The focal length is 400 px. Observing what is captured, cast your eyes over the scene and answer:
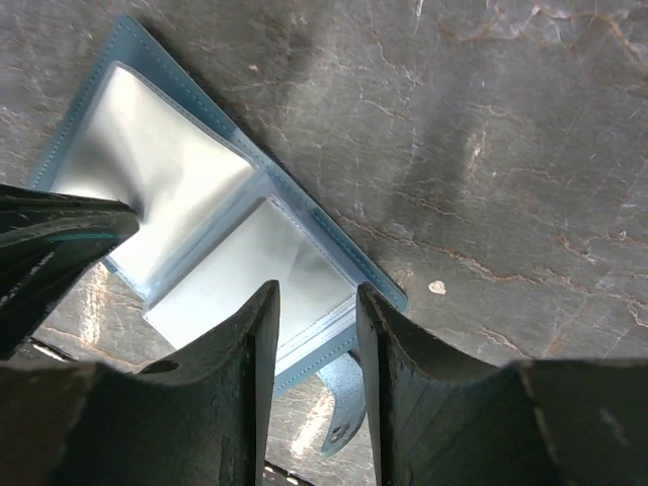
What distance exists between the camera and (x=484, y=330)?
168mm

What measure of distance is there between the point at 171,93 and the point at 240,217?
5.3 cm

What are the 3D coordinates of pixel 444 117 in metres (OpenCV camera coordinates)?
(0.043, -0.045, 0.139)

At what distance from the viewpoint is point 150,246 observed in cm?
18.2

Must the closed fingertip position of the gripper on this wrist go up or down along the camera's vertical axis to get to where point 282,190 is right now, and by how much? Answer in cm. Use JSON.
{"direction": "up", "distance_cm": 3.9}

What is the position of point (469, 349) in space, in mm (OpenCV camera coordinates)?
(64, 46, 173)

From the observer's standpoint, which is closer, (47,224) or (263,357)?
(263,357)

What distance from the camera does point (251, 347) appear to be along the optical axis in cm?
9.0

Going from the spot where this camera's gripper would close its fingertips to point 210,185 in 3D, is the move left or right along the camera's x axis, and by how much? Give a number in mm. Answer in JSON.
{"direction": "left", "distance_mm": 43}

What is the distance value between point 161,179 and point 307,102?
0.224ft

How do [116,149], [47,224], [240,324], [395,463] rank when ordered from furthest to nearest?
[116,149] → [47,224] → [240,324] → [395,463]

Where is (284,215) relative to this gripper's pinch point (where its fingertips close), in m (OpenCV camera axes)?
(-0.013, -0.029, 0.005)

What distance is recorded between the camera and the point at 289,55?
0.469 feet

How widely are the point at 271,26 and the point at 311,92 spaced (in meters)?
0.026

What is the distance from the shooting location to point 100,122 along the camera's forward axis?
0.513 ft

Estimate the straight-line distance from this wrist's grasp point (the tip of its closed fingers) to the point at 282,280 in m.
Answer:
0.023

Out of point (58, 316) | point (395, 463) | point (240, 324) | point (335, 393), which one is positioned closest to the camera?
point (395, 463)

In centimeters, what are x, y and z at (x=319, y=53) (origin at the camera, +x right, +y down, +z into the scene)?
(-0.1, -6.8, 14.0)

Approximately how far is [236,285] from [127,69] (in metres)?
0.092

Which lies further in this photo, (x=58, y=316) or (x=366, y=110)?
(x=58, y=316)

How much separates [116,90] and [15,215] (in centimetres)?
5.6

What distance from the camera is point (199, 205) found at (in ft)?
0.544

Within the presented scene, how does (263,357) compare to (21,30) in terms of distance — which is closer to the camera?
(263,357)

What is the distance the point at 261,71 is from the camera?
0.147 metres

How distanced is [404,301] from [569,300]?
0.064 m

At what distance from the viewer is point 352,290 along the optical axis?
0.165 metres

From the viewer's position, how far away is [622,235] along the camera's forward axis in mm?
141
